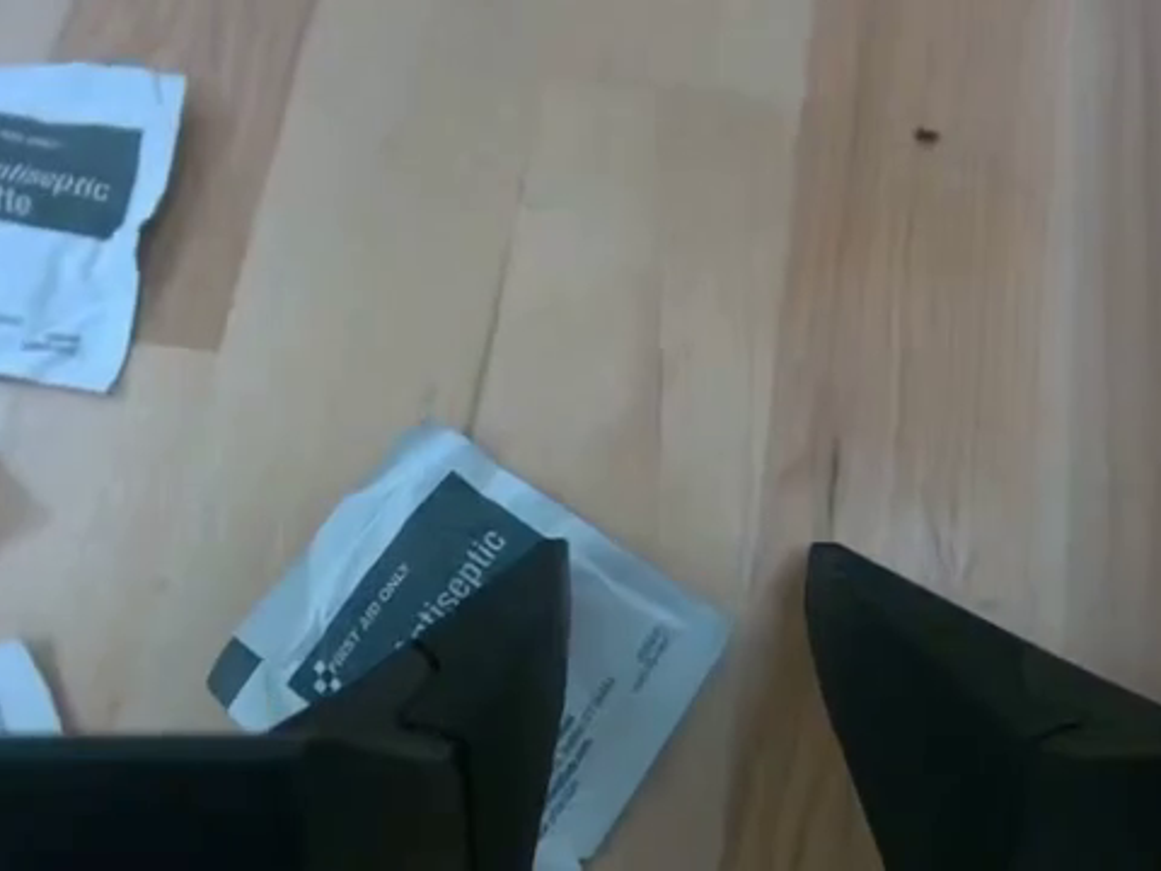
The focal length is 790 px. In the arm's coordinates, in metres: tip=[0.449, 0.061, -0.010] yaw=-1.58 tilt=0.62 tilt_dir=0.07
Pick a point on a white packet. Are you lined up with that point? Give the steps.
White packet: at (10, 194)
Going straight down, the gripper lands at: (689, 570)
Offset right in the image ≈ -0.113 m
Offset up in the image ≈ 0.062 m
Image right, in the arm's axes = (cos(yaw), sin(yaw)) = (cos(-1.58), sin(-1.58)) = (-0.009, -1.000)
Image up, in the arm's axes = (-sin(yaw), cos(yaw)) = (1.000, -0.009)
Move = offset right × image right + offset up × image up = -0.113 × (-0.009, -1.000) + 0.062 × (1.000, -0.009) = (0.063, 0.112) m
Target = tip + move = (0.449, 0.061) + (0.063, 0.112) = (0.512, 0.173) m
Length of the move = √(0.063² + 0.112²) = 0.129 m
Lined up (within 0.02 m)? 0.129 ≥ 0.02, so no
